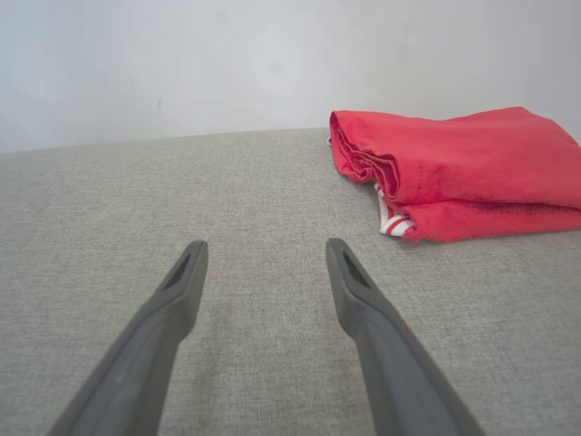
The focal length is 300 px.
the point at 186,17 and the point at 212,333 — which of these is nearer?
the point at 212,333

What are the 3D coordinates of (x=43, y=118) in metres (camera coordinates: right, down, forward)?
(-0.402, -0.163, 0.470)

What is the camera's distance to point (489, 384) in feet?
0.378

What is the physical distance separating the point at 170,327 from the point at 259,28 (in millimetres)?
463

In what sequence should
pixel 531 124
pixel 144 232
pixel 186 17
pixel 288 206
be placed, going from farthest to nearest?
pixel 186 17, pixel 531 124, pixel 288 206, pixel 144 232

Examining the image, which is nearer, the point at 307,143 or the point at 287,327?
the point at 287,327

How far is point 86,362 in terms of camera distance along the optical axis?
12.0cm

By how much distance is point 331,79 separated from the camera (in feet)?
1.557

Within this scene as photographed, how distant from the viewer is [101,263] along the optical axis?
164 millimetres

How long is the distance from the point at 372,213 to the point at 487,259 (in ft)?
0.230

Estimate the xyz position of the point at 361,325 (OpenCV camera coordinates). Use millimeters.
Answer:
(20, 29, 80)

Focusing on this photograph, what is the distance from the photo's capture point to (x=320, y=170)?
25.2 cm

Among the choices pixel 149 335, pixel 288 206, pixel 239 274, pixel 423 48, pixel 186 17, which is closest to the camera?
pixel 149 335

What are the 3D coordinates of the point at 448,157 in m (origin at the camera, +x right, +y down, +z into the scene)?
(0.093, -0.035, 0.181)

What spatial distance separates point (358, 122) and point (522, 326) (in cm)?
19.4

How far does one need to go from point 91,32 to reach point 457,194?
1.673 ft

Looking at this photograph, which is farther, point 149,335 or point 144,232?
point 144,232

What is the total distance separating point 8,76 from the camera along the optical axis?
0.432 m

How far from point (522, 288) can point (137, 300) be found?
197 mm

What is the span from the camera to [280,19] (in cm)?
42.9

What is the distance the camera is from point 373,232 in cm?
18.4

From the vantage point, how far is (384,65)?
0.470 m

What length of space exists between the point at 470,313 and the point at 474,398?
4.0 centimetres
